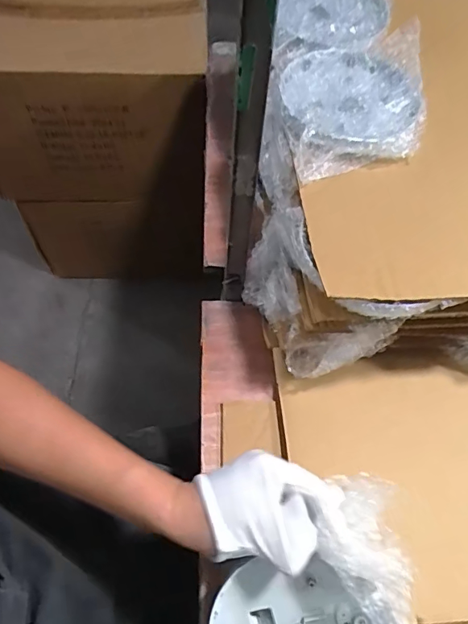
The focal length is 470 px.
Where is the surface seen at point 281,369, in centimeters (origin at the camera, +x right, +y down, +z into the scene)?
(4.6, 5.8, 45.9)

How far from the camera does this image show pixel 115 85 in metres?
0.78

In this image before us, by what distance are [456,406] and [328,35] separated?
1.287 ft

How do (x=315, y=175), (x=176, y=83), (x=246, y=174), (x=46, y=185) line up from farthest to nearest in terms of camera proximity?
(x=46, y=185)
(x=176, y=83)
(x=315, y=175)
(x=246, y=174)

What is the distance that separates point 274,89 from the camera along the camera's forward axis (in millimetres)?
460

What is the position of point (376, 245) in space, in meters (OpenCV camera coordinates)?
(0.145, -0.066, 0.491)

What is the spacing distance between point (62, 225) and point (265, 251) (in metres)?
0.79

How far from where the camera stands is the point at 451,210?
0.49m

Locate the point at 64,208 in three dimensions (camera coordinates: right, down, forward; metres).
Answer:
(-0.379, -0.228, 1.071)

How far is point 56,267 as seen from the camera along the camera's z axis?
1252mm

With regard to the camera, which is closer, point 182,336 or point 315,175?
point 315,175

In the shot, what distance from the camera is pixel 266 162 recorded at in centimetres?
47.9

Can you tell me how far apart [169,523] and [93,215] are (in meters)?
0.89

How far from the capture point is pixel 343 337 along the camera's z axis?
425 mm

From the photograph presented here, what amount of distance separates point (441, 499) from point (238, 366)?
0.736 feet

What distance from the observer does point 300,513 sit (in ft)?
1.03

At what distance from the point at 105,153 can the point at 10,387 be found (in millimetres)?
661

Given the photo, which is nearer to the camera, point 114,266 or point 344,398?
point 344,398

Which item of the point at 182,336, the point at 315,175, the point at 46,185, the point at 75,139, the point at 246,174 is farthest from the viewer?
the point at 182,336

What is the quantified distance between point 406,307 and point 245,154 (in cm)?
16.6

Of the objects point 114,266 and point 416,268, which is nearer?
point 416,268

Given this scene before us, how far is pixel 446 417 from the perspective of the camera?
451mm

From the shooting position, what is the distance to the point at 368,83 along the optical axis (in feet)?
1.60
